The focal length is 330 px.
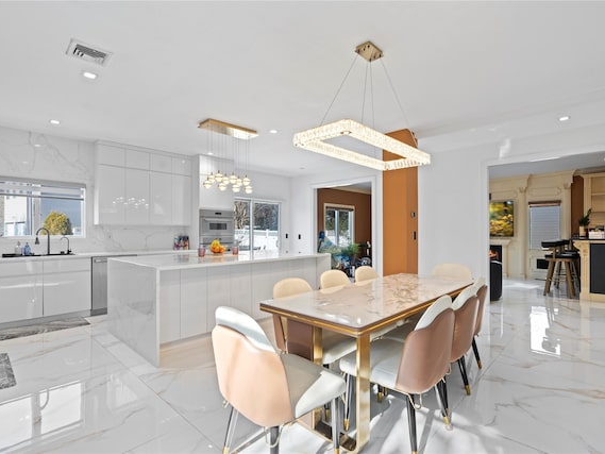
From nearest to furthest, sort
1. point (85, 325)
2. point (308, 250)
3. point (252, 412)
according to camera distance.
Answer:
1. point (252, 412)
2. point (85, 325)
3. point (308, 250)

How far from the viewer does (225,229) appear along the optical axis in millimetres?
6339

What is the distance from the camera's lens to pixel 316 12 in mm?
2128

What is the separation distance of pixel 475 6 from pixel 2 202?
5.81m

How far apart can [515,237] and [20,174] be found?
32.0 feet

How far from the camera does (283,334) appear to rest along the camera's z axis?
2.25 m

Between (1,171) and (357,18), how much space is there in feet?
16.1

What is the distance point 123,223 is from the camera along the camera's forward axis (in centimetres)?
525

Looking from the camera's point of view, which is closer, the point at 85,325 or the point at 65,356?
the point at 65,356

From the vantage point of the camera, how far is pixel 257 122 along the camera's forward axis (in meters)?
4.26

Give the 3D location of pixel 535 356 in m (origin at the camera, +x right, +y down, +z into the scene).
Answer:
(2.15, 1.20, 3.04)

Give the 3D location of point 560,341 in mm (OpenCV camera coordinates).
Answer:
(2725, 1210, 3459)

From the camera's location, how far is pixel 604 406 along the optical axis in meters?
2.17

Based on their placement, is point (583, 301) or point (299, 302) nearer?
point (299, 302)

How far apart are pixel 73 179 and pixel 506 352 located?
6.02m

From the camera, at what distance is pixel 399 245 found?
4.39m

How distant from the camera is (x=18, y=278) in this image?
416 cm

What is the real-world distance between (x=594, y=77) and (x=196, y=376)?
4.39m

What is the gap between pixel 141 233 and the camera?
18.8ft

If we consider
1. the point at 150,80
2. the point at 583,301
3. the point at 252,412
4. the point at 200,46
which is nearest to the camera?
the point at 252,412

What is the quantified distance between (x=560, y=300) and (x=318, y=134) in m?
5.60

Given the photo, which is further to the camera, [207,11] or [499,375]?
[499,375]

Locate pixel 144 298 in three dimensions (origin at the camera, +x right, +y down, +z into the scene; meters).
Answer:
(-1.45, 0.66, 3.08)
